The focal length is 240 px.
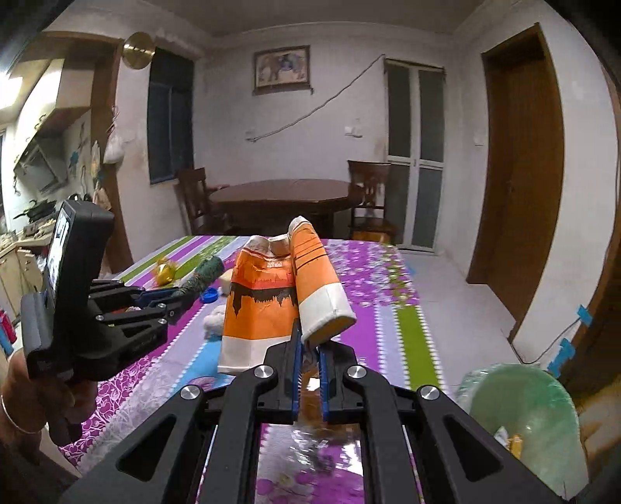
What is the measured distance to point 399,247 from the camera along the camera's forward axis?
261.4 centimetres

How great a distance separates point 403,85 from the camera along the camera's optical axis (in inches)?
71.19

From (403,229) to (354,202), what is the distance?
128.4 centimetres

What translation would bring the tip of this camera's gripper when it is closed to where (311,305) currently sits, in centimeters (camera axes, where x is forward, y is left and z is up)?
(-3.0, 0.1, 1.9)

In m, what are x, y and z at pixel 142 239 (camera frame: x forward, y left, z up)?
(1.461, 1.263, 0.176)

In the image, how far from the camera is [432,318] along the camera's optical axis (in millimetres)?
1582

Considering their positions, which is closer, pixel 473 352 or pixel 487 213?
pixel 473 352

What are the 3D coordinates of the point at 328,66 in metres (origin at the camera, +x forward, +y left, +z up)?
(1.772, -0.170, 1.966)

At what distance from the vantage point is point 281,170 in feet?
7.562

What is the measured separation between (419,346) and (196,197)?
2195mm

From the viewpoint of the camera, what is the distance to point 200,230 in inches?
80.83

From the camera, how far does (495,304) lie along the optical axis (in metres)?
1.634

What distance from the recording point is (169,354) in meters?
0.286

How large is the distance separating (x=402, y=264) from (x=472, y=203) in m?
1.921

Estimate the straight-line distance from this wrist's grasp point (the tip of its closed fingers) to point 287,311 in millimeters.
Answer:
18

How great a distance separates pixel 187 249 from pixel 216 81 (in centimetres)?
238.5

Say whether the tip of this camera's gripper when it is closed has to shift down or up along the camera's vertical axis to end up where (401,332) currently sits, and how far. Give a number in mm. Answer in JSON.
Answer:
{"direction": "down", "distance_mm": 70}

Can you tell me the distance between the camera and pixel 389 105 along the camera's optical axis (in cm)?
192.9

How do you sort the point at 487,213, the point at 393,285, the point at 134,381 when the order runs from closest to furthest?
the point at 134,381
the point at 393,285
the point at 487,213

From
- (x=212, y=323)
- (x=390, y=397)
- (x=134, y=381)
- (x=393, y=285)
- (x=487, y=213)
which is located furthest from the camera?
(x=487, y=213)

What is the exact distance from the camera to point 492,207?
62.79 inches

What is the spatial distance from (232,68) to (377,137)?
1.743 m

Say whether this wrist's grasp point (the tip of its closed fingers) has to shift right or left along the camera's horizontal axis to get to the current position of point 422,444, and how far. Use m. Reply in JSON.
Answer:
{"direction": "right", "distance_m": 0.031}

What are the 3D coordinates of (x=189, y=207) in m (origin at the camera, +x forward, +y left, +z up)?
(1.913, 1.094, 0.501)

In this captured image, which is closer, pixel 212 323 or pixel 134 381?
pixel 134 381

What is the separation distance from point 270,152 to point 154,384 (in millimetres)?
2395

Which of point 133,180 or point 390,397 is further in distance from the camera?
point 133,180
